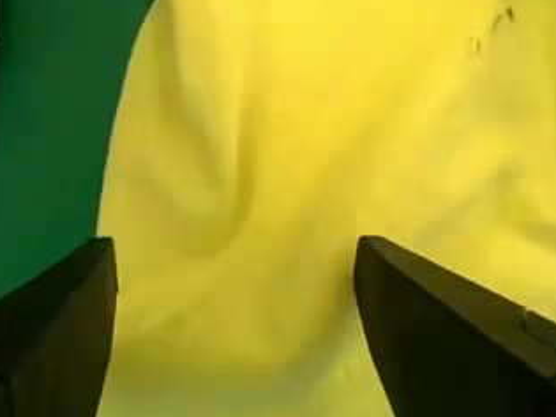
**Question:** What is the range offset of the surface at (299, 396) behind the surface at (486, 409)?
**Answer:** Looks like 5.2 centimeters.

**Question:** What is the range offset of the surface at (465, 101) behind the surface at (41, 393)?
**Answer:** Looks like 7.3 centimeters.

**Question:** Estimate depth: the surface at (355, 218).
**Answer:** Close to 12.7 centimeters.

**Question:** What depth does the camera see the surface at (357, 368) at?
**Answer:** Estimated at 13.0 centimeters.

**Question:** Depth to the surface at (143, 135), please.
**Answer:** I'd estimate 12.7 centimeters.

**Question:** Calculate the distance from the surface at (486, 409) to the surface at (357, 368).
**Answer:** Straight line: 5.5 centimeters.

